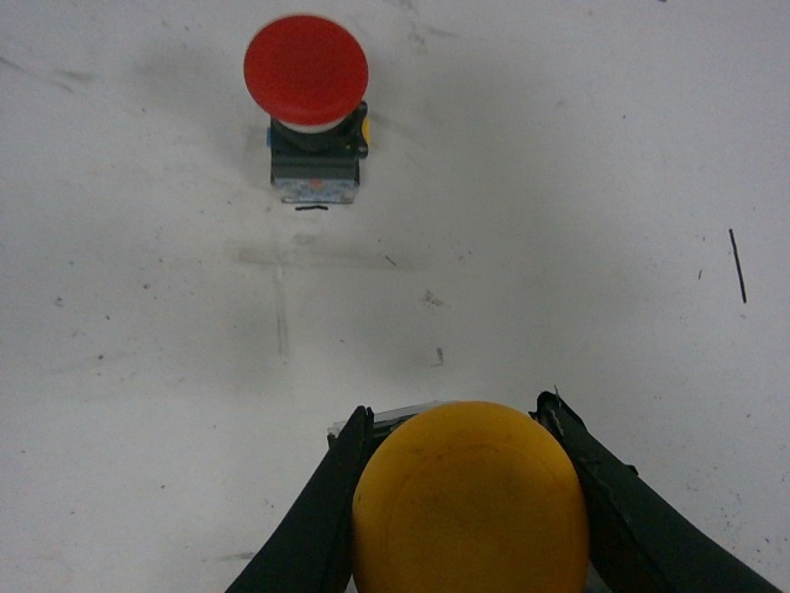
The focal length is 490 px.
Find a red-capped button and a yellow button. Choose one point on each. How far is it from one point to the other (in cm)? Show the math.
Red-capped button: at (305, 67), depth ≈ 15.2 cm
Yellow button: at (470, 500), depth ≈ 7.0 cm
Offset across the image ≈ 10.9 cm
Depth offset = 15.2 - 7.0 = 8.2 cm
Straight-line distance = √(offset across the image² + depth offset²) = √(10.9² + 8.2²) = 13.6 cm
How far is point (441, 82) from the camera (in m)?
0.24
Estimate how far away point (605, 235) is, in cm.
23.4
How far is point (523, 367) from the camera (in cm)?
21.6
